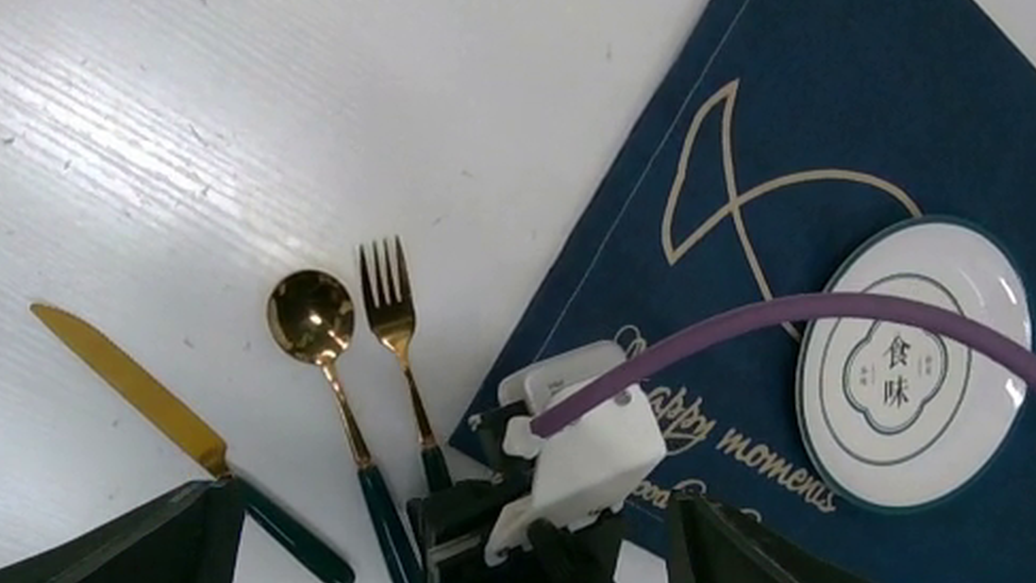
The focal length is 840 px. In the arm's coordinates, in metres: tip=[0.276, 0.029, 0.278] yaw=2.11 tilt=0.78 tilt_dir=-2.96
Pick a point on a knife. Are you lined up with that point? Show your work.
Knife: pixel (147, 394)
Spot straight below the gripper: (289, 359)
Error right in the picture ≈ -0.064 m
Error up in the picture ≈ -0.014 m
Picture right, in the arm's axes = (cos(yaw), sin(yaw)) = (cos(2.11), sin(2.11)) = (-0.513, 0.858)
Picture up, in the arm's axes = (-sin(yaw), cos(yaw)) = (-0.858, -0.513)
Move = error right × picture right + error up × picture up = -0.064 × (-0.513, 0.858) + (-0.014) × (-0.858, -0.513) = (0.045, -0.048) m
New position = tip + move = (0.276, 0.029) + (0.045, -0.048) = (0.321, -0.019) m
Length of the move = √(0.045² + (-0.048)²) = 0.066 m
Lined up (within 0.02 m)? 0.066 ≥ 0.02, so no
